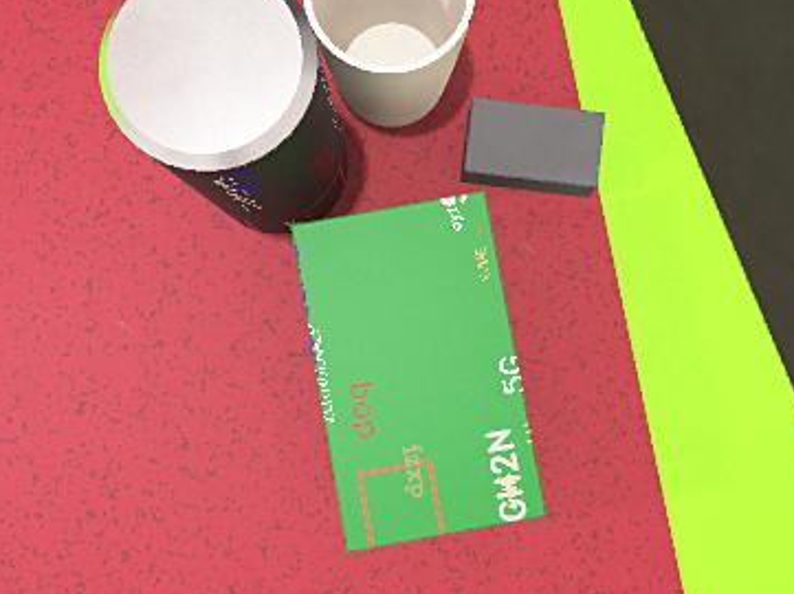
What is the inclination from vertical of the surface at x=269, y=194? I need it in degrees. 0 degrees
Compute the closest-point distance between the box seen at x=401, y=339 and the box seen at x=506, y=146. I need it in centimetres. 2.0 cm
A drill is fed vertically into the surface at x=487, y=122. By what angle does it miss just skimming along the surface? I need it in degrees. 90 degrees
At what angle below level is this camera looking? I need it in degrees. 86 degrees
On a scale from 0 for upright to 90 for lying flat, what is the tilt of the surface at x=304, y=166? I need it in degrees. 0 degrees
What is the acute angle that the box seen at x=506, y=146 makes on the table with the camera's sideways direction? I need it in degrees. 7 degrees
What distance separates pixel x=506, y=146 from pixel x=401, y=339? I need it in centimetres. 11.1 cm
